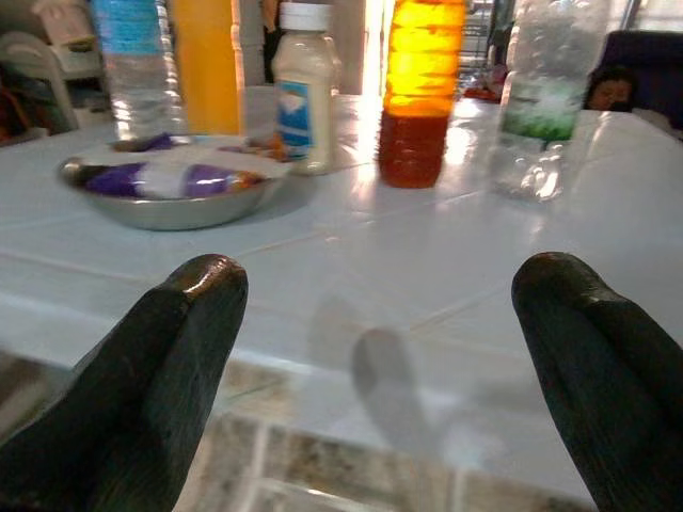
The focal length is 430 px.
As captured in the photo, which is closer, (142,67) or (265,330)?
(265,330)

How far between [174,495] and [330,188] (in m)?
0.313

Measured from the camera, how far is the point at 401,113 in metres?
0.357

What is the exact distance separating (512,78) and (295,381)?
0.294 meters

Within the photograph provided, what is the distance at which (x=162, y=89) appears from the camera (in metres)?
0.425

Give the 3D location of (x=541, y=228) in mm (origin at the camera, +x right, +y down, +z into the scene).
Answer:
(143, -15, 310)

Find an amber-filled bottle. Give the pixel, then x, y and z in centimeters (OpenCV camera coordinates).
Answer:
(419, 85), at (6.2, -12.9, 34.3)

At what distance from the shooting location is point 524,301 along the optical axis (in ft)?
0.313

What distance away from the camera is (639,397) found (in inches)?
2.43

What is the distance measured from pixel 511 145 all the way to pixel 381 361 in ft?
0.857

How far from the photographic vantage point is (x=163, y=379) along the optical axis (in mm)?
62

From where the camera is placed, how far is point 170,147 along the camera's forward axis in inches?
13.51

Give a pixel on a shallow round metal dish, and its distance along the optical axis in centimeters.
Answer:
(160,203), 26.5 centimeters

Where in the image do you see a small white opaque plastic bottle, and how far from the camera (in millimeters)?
[304,85], 363 millimeters

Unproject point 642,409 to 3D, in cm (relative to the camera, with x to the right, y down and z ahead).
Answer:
(4.3, 2.3, 6.1)

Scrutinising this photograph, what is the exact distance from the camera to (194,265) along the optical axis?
9.1 centimetres

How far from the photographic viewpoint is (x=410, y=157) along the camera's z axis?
366 mm

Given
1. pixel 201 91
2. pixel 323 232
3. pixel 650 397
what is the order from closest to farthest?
pixel 650 397
pixel 323 232
pixel 201 91

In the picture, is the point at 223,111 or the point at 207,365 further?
the point at 223,111

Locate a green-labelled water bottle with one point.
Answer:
(551,96)

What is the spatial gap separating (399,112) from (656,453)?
32.9 centimetres
